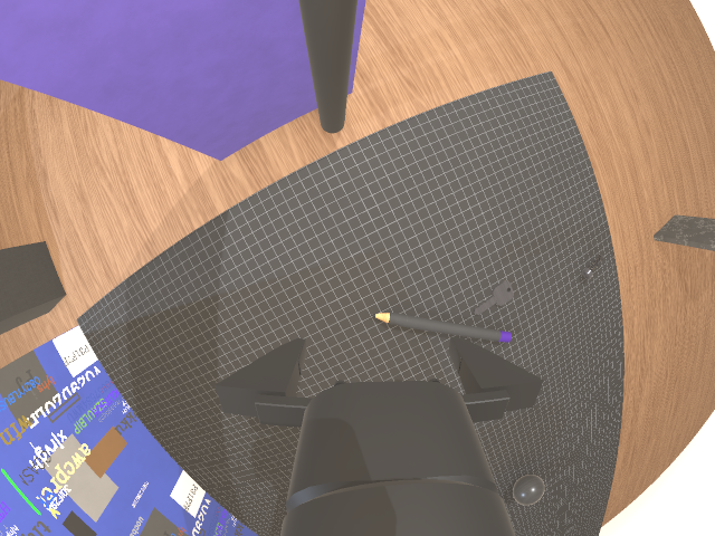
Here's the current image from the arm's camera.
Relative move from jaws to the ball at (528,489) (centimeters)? To land the fingertips on the ball at (528,489), translate the gripper 19.6 centimeters to the right, 24.6 centimeters down and 2.6 centimeters forward.
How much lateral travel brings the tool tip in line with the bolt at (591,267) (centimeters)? The left-right offset of the bolt at (591,267) with respect to the end effector is 21.5 centimeters to the right.
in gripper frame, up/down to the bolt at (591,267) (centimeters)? Relative to where the jaws point in the wrist view, the bolt at (591,267) is 1.6 centimeters up.
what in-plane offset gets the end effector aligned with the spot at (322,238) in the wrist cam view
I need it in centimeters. In the wrist camera view, aligning the jaws with the spot at (322,238) takes a move of 3.8 centimeters to the left and 4.1 centimeters up.
